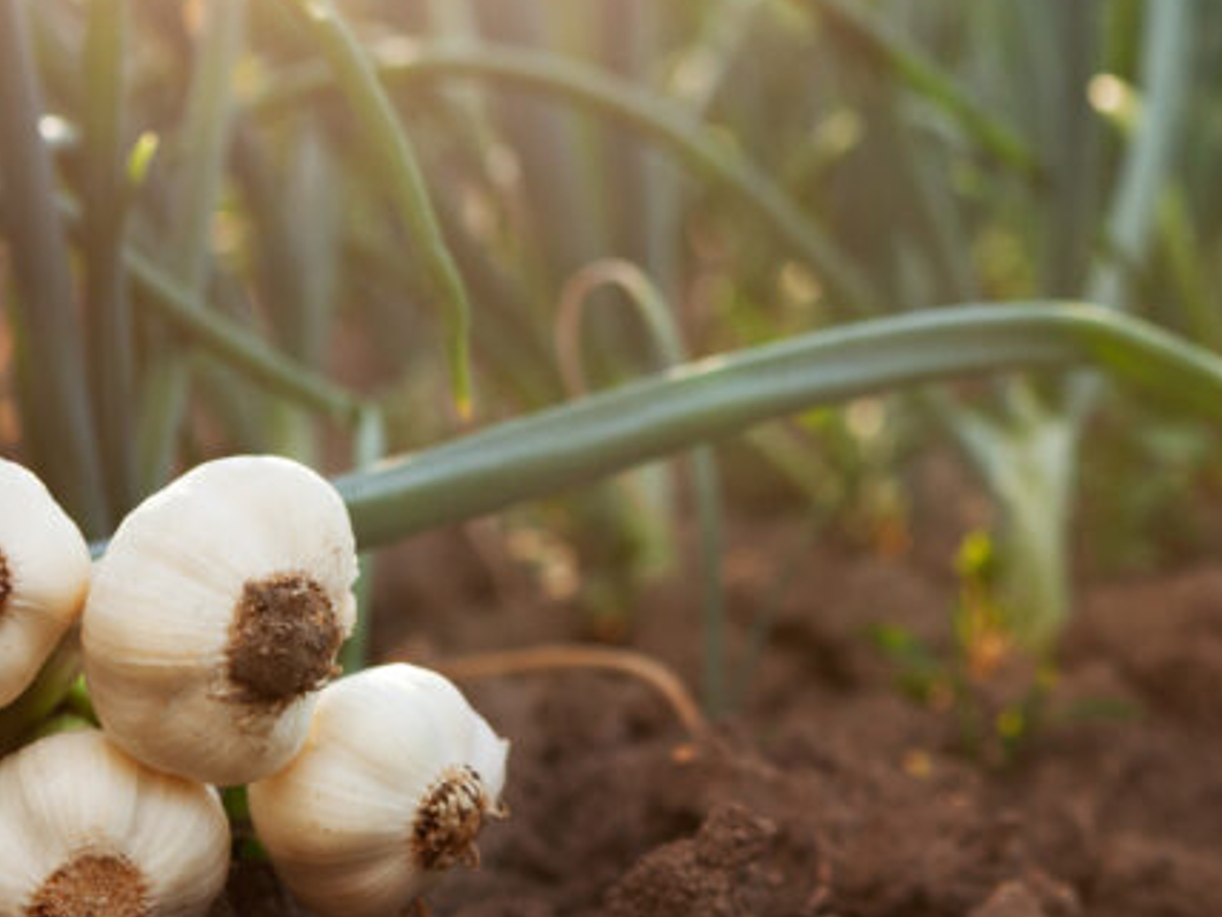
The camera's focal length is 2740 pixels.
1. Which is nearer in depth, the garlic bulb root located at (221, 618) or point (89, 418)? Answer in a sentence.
Weighing the garlic bulb root located at (221, 618) against point (89, 418) for camera distance, the nearer is the garlic bulb root located at (221, 618).
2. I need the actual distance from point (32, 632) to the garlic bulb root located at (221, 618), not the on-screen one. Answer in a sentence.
The distance of point (32, 632) from the garlic bulb root located at (221, 618) is about 34 millimetres.
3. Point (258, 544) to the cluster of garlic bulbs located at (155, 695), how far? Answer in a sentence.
In the real scene, point (258, 544) and the cluster of garlic bulbs located at (155, 695) are separated by 28 millimetres, point to point.
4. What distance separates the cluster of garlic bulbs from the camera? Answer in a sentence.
The depth of the cluster of garlic bulbs is 434 millimetres.
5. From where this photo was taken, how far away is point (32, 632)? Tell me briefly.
Looking through the camera, point (32, 632) is about 443 millimetres away.
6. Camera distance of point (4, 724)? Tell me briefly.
Point (4, 724) lies at roughly 459 millimetres from the camera.
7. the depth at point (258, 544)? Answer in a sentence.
In this image, the depth of point (258, 544) is roughly 438 millimetres.
